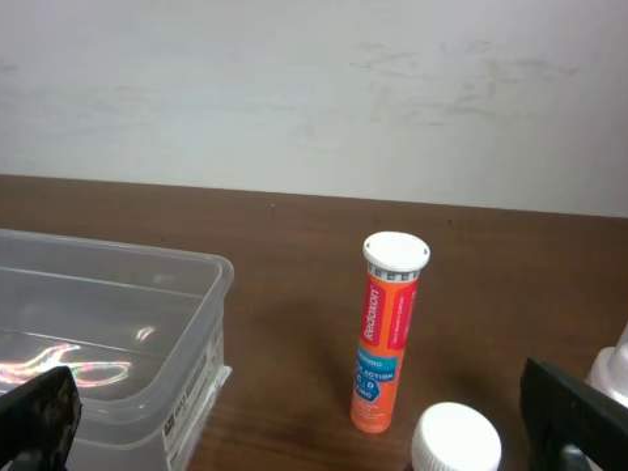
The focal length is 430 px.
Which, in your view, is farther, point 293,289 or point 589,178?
point 589,178

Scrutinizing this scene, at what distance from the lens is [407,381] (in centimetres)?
32.4

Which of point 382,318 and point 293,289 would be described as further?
point 293,289

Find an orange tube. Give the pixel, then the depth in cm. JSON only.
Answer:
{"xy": [387, 332], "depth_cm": 24.1}

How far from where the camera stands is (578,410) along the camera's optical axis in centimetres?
7.4

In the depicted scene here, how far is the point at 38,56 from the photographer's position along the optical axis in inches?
22.18

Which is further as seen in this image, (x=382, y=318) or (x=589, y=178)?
(x=589, y=178)

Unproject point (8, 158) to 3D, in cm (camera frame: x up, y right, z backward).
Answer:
(12.4, -49.3, -64.5)

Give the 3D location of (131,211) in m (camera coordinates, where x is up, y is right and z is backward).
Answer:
(0.033, -0.246, -0.554)

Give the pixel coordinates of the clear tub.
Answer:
[189, 353]

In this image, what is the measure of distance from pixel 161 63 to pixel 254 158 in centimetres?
17.7

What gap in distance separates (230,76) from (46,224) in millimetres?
305

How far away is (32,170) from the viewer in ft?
2.13

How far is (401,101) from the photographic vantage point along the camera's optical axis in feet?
1.79

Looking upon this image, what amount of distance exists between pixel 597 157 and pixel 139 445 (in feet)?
1.97

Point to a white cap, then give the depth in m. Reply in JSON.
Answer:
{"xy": [458, 442], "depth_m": 0.154}

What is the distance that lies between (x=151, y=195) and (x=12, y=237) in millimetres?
312

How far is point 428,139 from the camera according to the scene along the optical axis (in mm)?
565

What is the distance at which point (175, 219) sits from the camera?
0.54 m

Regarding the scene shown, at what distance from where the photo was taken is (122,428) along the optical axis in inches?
7.60
